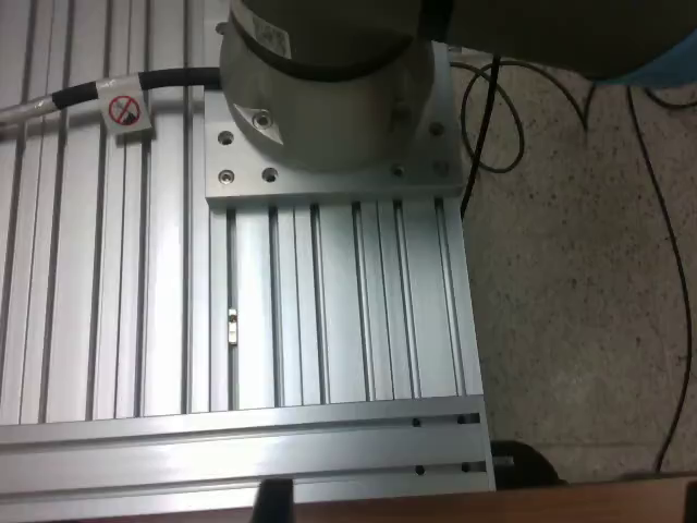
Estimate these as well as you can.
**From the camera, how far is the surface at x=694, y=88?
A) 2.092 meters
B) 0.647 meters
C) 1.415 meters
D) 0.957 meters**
C)

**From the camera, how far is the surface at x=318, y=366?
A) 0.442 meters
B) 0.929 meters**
A)

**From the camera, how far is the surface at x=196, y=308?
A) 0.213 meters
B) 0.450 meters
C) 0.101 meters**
B)

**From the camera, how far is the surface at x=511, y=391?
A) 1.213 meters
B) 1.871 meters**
A)

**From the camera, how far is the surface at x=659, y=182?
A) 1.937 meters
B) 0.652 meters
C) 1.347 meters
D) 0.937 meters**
C)

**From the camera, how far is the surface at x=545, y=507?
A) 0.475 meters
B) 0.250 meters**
A)

